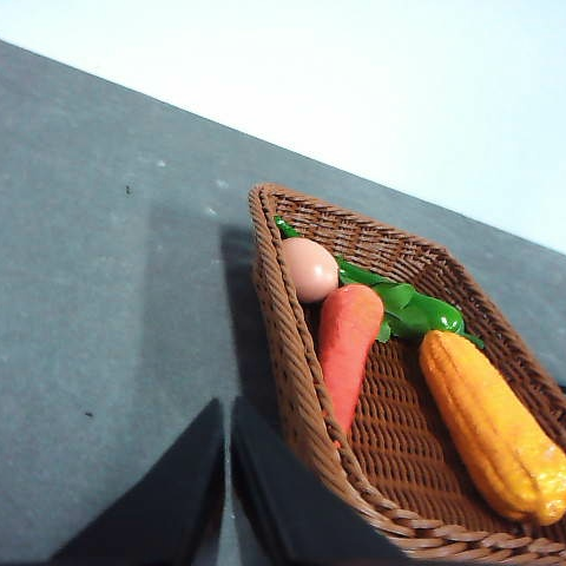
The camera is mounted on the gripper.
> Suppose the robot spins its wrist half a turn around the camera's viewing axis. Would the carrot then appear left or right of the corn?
right
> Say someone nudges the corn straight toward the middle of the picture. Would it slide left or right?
left
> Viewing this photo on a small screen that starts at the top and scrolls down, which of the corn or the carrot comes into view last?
the corn
